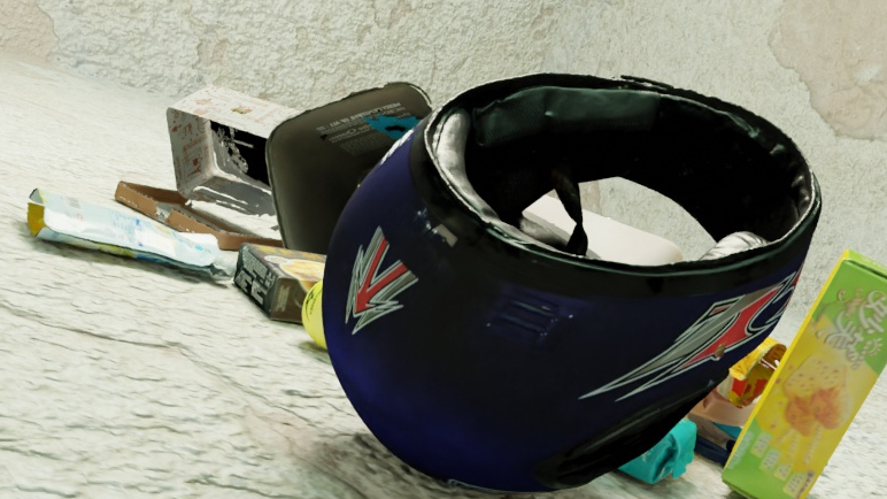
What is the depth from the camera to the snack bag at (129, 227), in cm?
98.9
